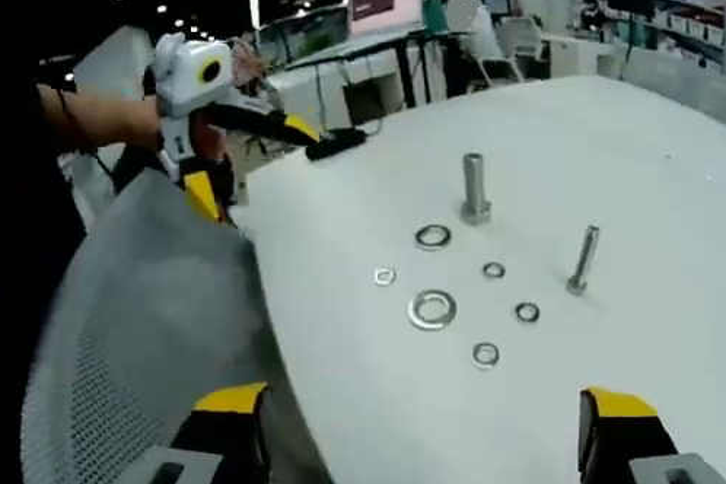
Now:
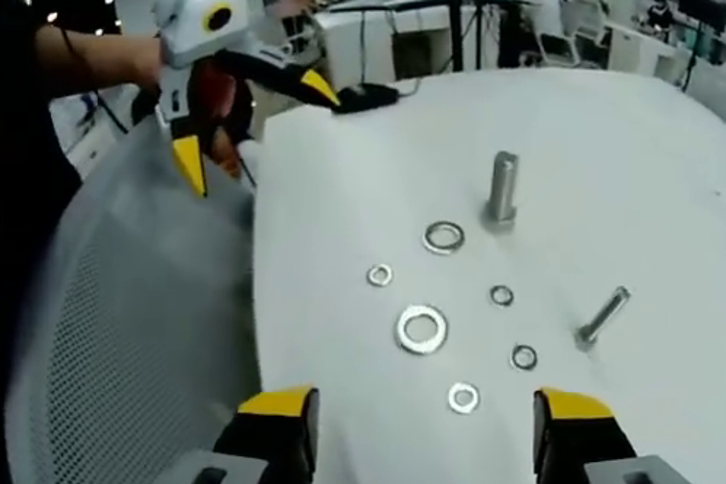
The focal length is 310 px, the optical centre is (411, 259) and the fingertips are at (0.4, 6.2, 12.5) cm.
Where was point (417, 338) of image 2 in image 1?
[430, 317]
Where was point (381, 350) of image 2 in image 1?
[401, 332]
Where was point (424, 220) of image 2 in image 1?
[413, 227]
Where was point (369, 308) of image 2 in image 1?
[381, 303]
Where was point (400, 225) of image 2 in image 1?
[393, 234]
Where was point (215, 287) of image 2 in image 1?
[225, 321]
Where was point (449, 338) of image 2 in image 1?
[458, 312]
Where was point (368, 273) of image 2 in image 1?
[373, 277]
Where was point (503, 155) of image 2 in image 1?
[469, 155]
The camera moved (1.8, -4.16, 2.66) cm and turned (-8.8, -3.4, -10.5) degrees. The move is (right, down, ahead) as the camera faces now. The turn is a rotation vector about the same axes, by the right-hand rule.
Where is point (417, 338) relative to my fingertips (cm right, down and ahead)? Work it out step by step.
Match in image 1: (430, 317)
Lens distortion: small
With the camera's turn undone = (430, 317) rotated by (8.8, 3.4, 10.5) degrees = (442, 273)
Parallax in y = 273 - 338 = -65 px
Pixels from centre = 273 - 259 = 14 px
Depth = (focal length · move down - pixels from centre · move ahead) / parallax = (310 · (-4.16) - 14 · 2.66) / (-65) = (-1289.6 - 37.24) / (-65) = -1326.84 / (-65) = 20.4 cm
Right of the camera = (x - centre x) · depth / focal length = (417 - 411) · 20.4 / 310 = 0.4 cm
Down from the camera = (y - centre y) · depth / focal length = (338 - 259) · 20.4 / 310 = 5.2 cm
Offset = (right, down, depth) - fingertips = (0.4, 5.2, 20.4) - (0.4, 6.2, 12.5) = (0.0, -1.0, 7.9) cm
Between the fingers? no
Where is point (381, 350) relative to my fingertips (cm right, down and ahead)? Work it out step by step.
Match in image 1: (401, 332)
Lens distortion: small
With the camera's turn undone = (401, 332) rotated by (8.8, 3.4, 10.5) degrees = (411, 282)
Parallax in y = 282 - 350 = -68 px
Pixels from centre = 282 - 259 = 23 px
Depth = (focal length · move down - pixels from centre · move ahead) / parallax = (310 · (-4.16) - 23 · 2.66) / (-68) = (-1289.6 - 61.18) / (-68) = -1350.78 / (-68) = 19.9 cm
Right of the camera ≈ -2.0 cm
Down from the camera ≈ 6.1 cm
Offset = (right, down, depth) - fingertips = (-2.0, 6.1, 19.9) - (0.4, 6.2, 12.5) = (-2.4, -0.1, 7.4) cm
Between the fingers? no
